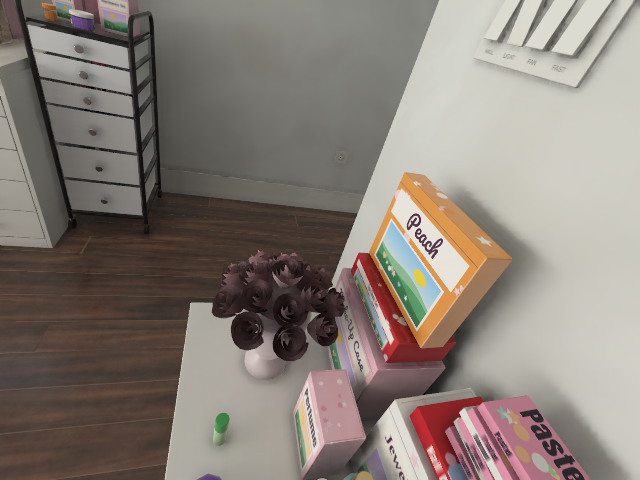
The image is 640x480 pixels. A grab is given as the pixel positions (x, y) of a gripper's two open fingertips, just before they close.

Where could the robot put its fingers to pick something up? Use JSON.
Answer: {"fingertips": [[207, 428], [234, 431]]}

